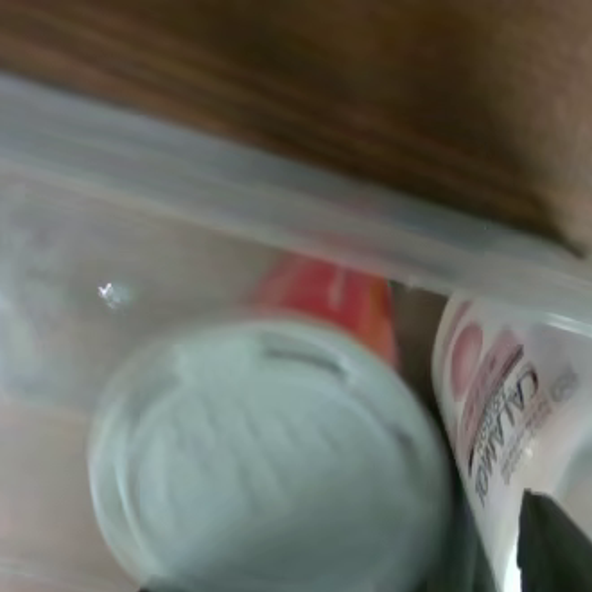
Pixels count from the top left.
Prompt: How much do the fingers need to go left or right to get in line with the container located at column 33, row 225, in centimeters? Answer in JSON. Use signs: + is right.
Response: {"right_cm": -11.2}

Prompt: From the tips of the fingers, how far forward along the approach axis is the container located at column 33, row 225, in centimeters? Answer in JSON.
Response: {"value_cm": 11.7}

